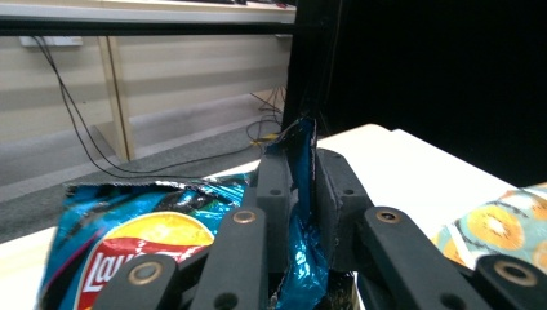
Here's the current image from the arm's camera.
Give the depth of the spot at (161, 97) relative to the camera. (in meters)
The spot at (161, 97) sits about 1.392 meters away.

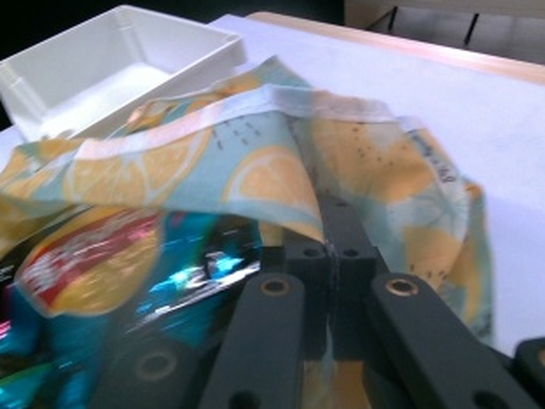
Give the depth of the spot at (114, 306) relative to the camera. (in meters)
The spot at (114, 306) sits about 0.100 meters away.

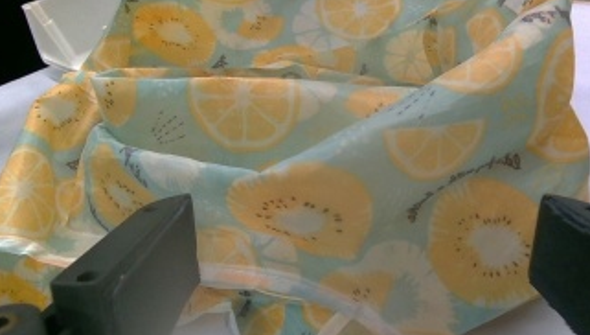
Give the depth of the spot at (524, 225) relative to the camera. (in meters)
The spot at (524, 225) sits about 0.133 meters away.

